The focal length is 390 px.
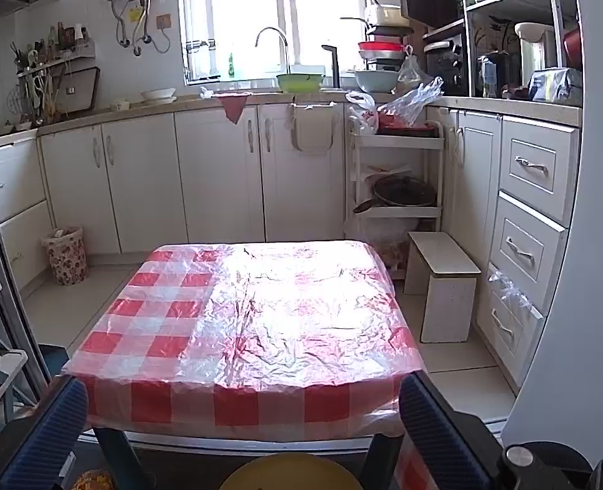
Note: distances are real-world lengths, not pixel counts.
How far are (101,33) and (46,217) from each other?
116.6cm

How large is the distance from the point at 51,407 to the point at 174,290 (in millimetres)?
639

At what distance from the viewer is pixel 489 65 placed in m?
1.090

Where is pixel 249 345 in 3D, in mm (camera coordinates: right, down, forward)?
(-73, 144, 534)

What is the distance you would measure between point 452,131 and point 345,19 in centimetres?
101.7

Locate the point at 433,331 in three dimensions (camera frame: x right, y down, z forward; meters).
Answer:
(0.448, 0.280, 1.217)

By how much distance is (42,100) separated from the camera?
1792 mm

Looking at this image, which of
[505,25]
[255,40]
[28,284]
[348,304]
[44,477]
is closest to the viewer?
[44,477]

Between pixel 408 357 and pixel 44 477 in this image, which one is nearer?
pixel 44 477

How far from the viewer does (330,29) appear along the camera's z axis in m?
1.967

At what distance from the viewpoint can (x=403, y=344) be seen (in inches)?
20.52

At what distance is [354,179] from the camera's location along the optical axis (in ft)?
5.066

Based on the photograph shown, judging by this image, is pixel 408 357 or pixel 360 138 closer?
pixel 408 357

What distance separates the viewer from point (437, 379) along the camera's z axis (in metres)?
1.061

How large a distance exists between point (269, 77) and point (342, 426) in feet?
6.656

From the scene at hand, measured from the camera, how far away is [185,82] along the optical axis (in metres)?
2.012

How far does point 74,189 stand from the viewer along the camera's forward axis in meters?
1.665
